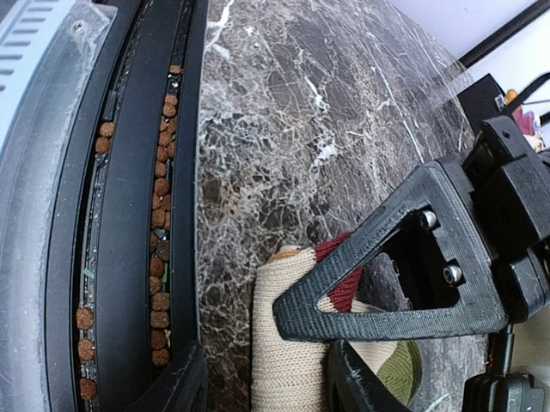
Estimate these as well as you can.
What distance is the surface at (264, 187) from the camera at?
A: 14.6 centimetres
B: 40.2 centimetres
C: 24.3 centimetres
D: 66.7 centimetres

A

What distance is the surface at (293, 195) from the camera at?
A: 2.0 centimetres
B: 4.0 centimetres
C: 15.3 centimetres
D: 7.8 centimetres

C

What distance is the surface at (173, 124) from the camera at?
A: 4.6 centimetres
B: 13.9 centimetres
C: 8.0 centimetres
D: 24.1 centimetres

B

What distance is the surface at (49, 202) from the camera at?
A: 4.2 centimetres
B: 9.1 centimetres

B

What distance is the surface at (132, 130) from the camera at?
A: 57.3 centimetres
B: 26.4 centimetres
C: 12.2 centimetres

C

